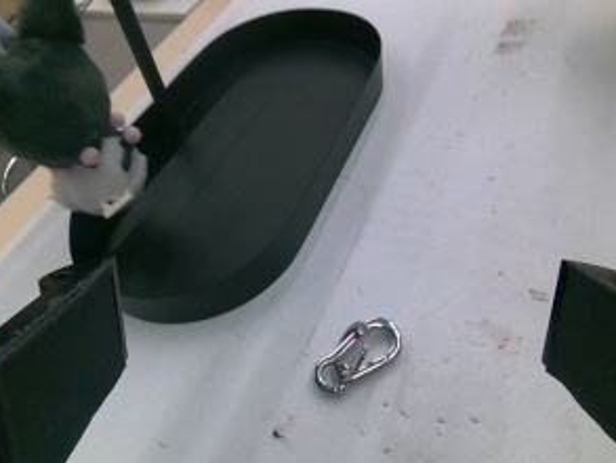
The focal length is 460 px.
the small metal carabiner clip major axis length: 4.9cm
width of the small metal carabiner clip in scene: 2.0cm
the toy near column 7, row 81 distance to camera: 20.2cm
the small metal carabiner clip depth (from camera): 22.0cm
